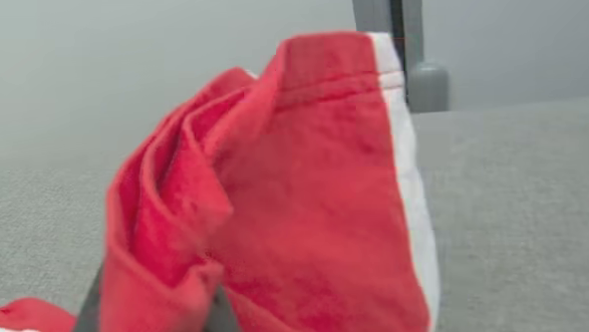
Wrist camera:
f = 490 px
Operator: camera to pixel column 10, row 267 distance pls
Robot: 26.8 centimetres
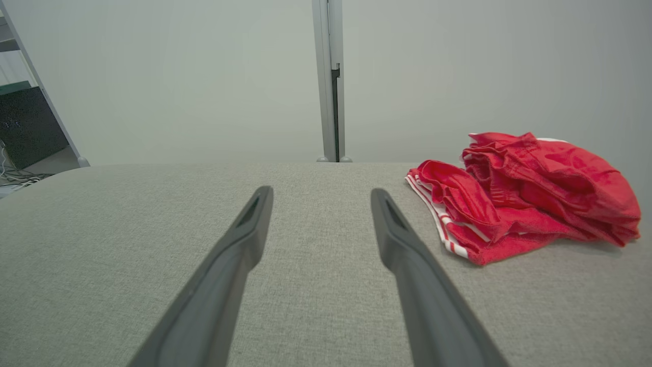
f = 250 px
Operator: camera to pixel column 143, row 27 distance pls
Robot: 65.4 centimetres
